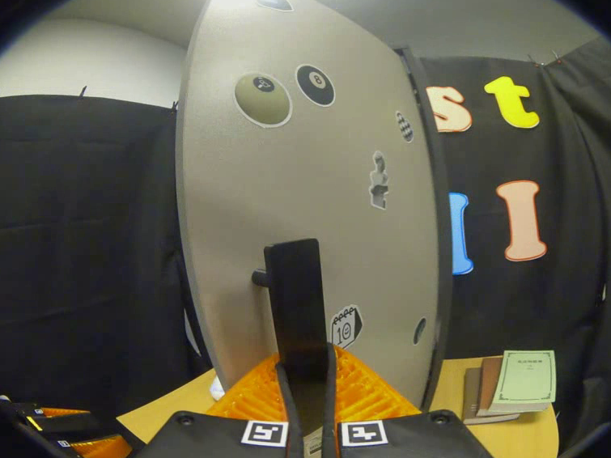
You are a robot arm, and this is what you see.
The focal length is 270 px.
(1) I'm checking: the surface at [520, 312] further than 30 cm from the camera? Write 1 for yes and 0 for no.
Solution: 1
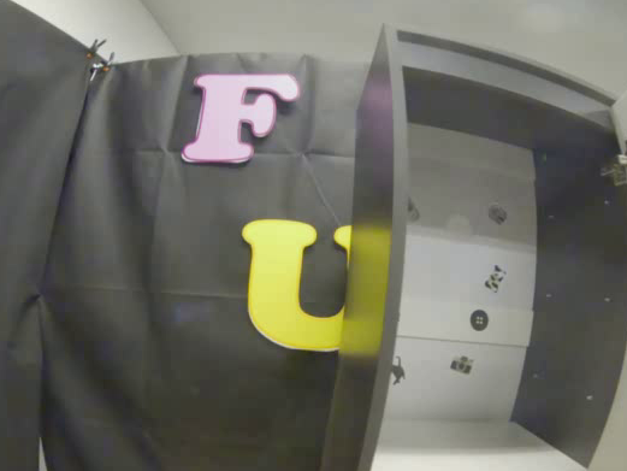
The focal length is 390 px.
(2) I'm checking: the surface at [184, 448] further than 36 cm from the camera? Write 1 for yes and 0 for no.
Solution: 1
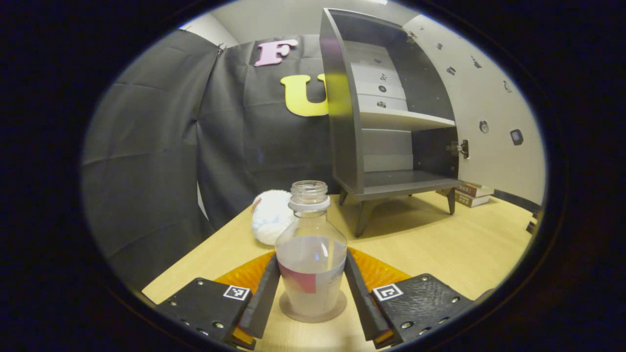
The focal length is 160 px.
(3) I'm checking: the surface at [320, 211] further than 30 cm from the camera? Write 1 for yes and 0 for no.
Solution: 0
